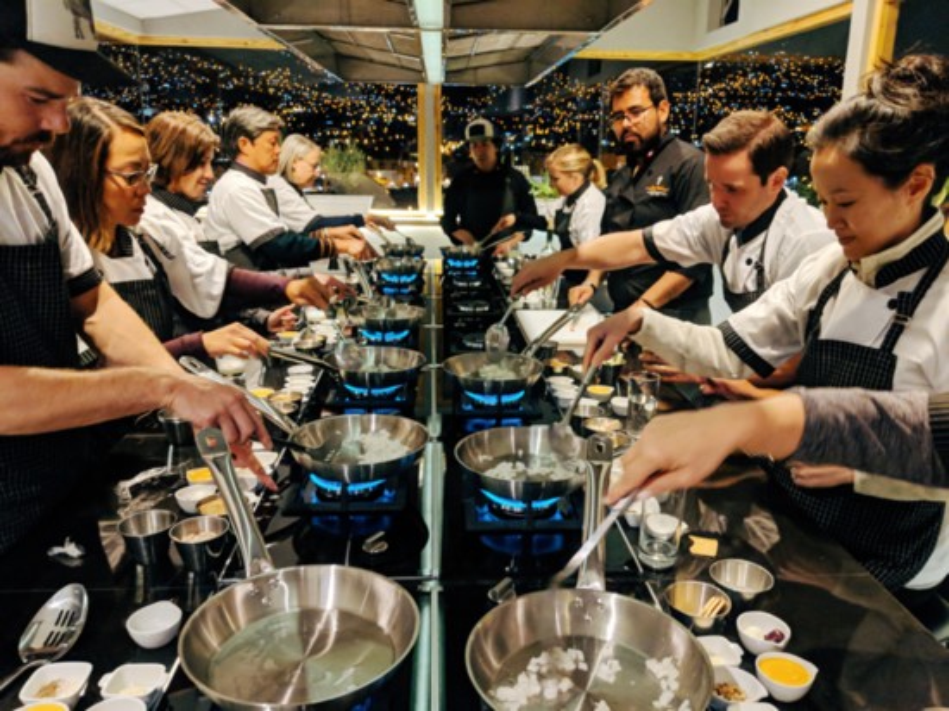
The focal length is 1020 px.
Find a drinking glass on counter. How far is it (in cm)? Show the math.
Position in the image: (661, 530)
Edges: (653, 568), (670, 492)
Apparent size = √((670 − 653)² + (568 − 492)²) = 78 px
True size ≈ 11.0 cm
Depth = focal length × true size / apparent size = 1020 × 11.0 / 78 = 143.8 cm
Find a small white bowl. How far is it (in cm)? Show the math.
Position in the image: (780, 685)
Edges: (754, 666), (811, 685)
Apparent size = √((811 − 754)² + (685 − 666)²) = 60 px
True size ≈ 7.1 cm
Depth = focal length × true size / apparent size = 1020 × 7.1 / 60 = 120.7 cm
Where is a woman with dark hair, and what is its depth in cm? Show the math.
Position in the image: (128, 251)
Edges: (69, 109), (211, 354)
Apparent size = √((211 − 69)² + (354 − 109)²) = 283 px
True size ≈ 56.9 cm
Depth = focal length × true size / apparent size = 1020 × 56.9 / 283 = 205.1 cm
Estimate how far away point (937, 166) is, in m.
1.551
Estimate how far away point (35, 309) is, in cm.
164.6
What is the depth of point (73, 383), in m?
1.473
